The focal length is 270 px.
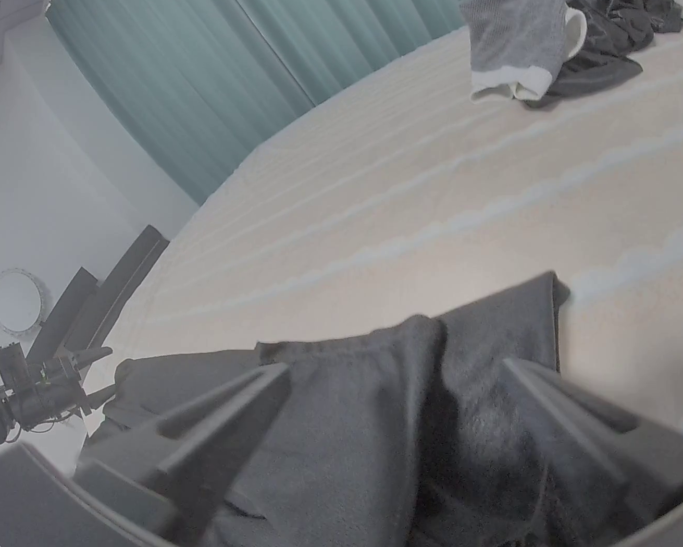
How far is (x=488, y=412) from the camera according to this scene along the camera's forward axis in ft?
0.293

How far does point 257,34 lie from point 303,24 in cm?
28.8

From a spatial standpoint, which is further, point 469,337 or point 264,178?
point 264,178

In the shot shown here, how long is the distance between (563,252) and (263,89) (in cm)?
184.6

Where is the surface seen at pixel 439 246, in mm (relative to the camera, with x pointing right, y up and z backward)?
(65, 17, -170)

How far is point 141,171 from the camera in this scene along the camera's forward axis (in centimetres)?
204.0

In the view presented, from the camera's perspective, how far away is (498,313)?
0.100 meters

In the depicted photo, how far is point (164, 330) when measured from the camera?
17.00 inches

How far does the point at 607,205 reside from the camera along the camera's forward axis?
0.333 ft

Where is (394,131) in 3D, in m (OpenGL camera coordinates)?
(0.071, 0.200, -0.344)

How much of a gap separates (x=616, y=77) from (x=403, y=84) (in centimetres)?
47.1

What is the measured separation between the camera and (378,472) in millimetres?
96

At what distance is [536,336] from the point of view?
86mm

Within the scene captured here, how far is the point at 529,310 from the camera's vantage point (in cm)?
9.1

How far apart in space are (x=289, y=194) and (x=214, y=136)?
1.848 m

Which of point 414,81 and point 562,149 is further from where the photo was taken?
point 414,81

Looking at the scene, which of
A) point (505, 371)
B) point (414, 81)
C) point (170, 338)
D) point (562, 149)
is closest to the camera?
point (505, 371)

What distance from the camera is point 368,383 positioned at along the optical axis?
0.126 meters

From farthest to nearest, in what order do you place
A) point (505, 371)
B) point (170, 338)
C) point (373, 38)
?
point (373, 38)
point (170, 338)
point (505, 371)

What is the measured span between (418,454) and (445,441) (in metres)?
0.012

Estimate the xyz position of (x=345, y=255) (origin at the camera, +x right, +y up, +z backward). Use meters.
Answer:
(0.003, 0.015, -0.232)

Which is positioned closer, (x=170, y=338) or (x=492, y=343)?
(x=492, y=343)

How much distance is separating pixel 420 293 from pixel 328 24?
1.582 meters
